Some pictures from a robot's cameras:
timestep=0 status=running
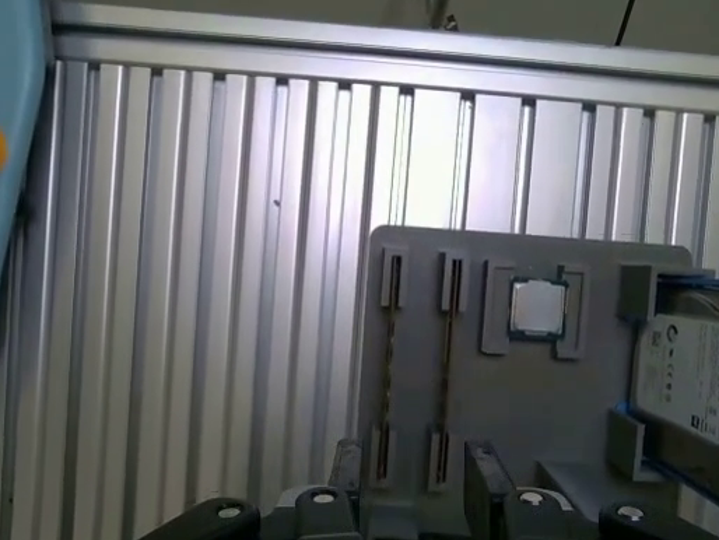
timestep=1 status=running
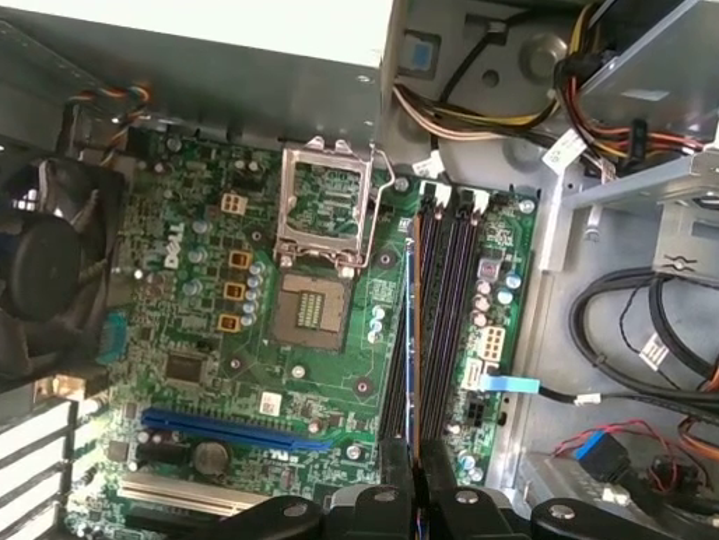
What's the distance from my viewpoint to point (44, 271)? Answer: around 22 cm
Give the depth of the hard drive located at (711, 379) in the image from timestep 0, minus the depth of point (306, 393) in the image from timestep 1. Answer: -5 cm
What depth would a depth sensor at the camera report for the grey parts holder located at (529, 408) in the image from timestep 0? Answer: around 35 cm
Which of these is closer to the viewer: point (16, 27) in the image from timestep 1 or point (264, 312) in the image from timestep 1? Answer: point (16, 27) in the image from timestep 1
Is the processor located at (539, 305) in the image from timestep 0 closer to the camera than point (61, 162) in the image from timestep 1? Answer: no
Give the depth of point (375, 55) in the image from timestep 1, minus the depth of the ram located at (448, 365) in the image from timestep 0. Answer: -17 cm
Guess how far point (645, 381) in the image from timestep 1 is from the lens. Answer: around 32 cm
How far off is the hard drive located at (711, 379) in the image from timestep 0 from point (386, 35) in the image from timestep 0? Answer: around 27 cm
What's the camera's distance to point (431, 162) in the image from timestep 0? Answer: around 35 cm
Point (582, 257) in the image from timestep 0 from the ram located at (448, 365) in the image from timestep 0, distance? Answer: around 11 cm
